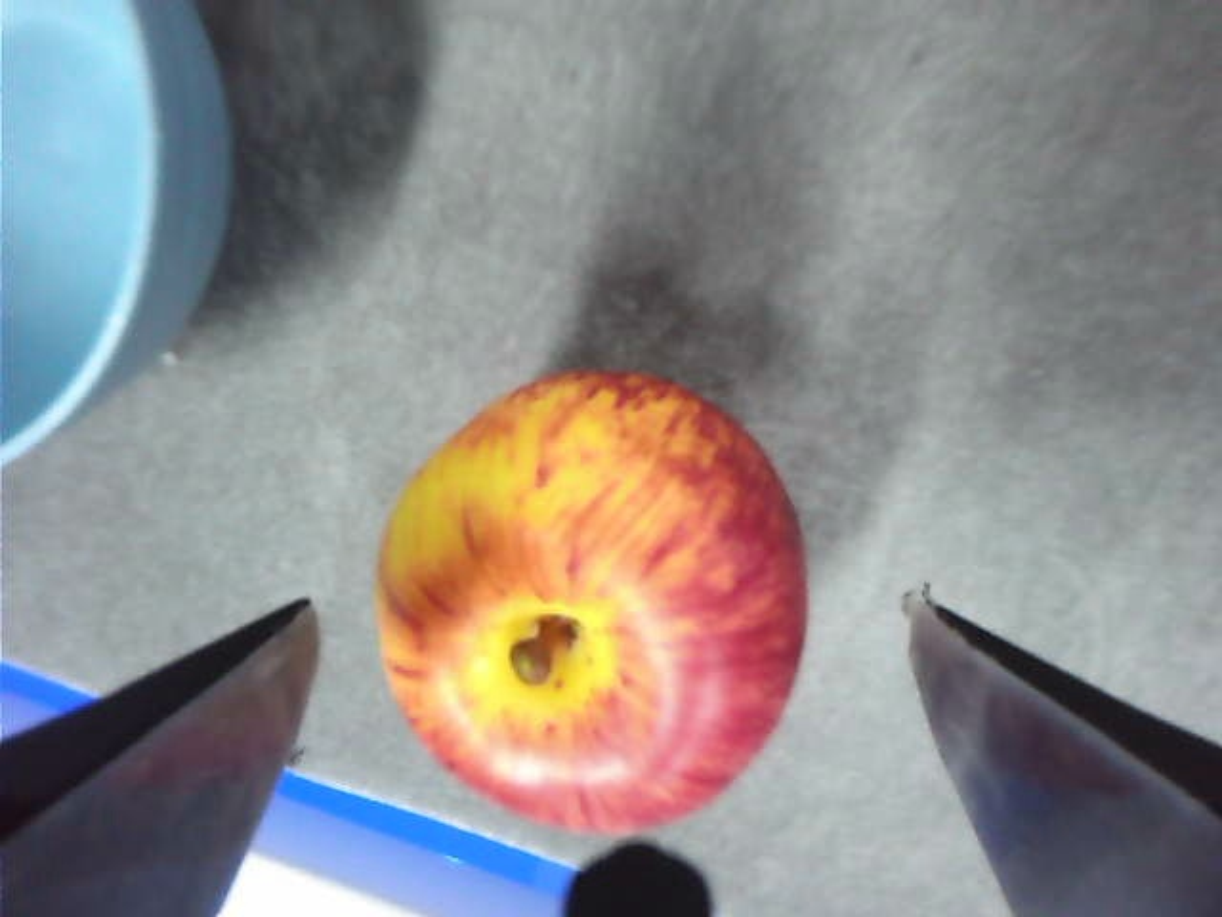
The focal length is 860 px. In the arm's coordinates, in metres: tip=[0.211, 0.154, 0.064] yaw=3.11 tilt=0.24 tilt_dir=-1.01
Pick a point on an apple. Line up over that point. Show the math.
Apple: at (592, 568)
Where the gripper would land: (625, 621)
Error right in the image ≈ -0.002 m
Error up in the image ≈ 0.013 m
Image right, in the arm's axes = (cos(yaw), sin(yaw)) = (cos(3.11), sin(3.11)) = (-1.000, 0.032)
Image up, in the arm's axes = (-sin(yaw), cos(yaw)) = (-0.032, -1.000)
Move = error right × image right + error up × image up = -0.002 × (-1.000, 0.032) + 0.013 × (-0.032, -1.000) = (0.002, -0.013) m
Goal = tip + move = (0.211, 0.154) + (0.002, -0.013) = (0.213, 0.141) m
Distance to move = √(0.002² + (-0.013)²) = 0.013 m
Already lined up (within 0.02 m)? 0.013 < 0.02, so yes
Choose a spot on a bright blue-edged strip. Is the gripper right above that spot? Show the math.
Bright blue-edged strip: at (516, 864)
Where the gripper would land: (625, 621)
Error right in the image ≈ -0.034 m
Error up in the image ≈ -0.090 m
Image right, in the arm's axes = (cos(yaw), sin(yaw)) = (cos(3.11), sin(3.11)) = (-1.000, 0.032)
Image up, in the arm's axes = (-sin(yaw), cos(yaw)) = (-0.032, -1.000)
Move = error right × image right + error up × image up = -0.034 × (-1.000, 0.032) + (-0.090) × (-0.032, -1.000) = (0.037, 0.089) m
Goal = tip + move = (0.211, 0.154) + (0.037, 0.089) = (0.248, 0.243) m
Distance to move = √(0.037² + 0.089²) = 0.096 m
Lined up (within 0.02 m)? 0.096 ≥ 0.02, so no
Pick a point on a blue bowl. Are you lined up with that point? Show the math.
Blue bowl: at (117, 125)
Where the gripper would land: (625, 621)
Error right in the image ≈ -0.119 m
Error up in the image ≈ 0.085 m
Image right, in the arm's axes = (cos(yaw), sin(yaw)) = (cos(3.11), sin(3.11)) = (-1.000, 0.032)
Image up, in the arm's axes = (-sin(yaw), cos(yaw)) = (-0.032, -1.000)
Move = error right × image right + error up × image up = -0.119 × (-1.000, 0.032) + 0.085 × (-0.032, -1.000) = (0.116, -0.089) m
Goal = tip + move = (0.211, 0.154) + (0.116, -0.089) = (0.327, 0.065) m
Distance to move = √(0.116² + (-0.089)²) = 0.146 m
Lined up (within 0.02 m)? 0.146 ≥ 0.02, so no
